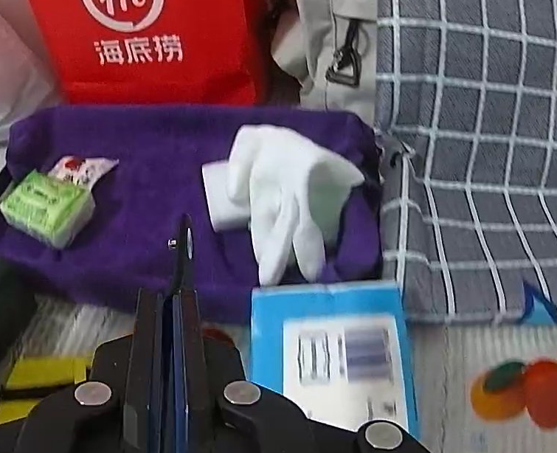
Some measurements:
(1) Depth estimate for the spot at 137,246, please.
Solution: 35.4 centimetres
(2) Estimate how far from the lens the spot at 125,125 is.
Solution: 44.0 centimetres
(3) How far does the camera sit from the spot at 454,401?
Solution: 27.0 centimetres
